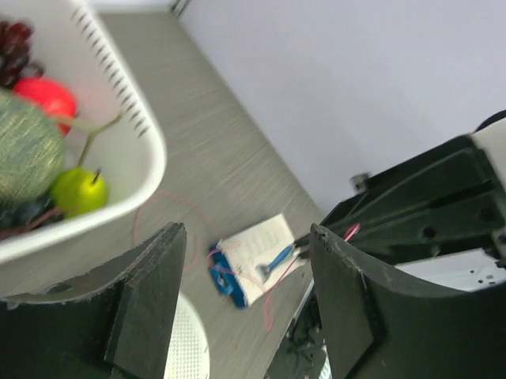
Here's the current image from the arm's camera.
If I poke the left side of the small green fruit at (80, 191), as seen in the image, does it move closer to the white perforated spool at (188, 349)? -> yes
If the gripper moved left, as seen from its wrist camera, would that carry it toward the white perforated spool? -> yes
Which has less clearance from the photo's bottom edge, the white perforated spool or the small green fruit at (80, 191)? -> the white perforated spool
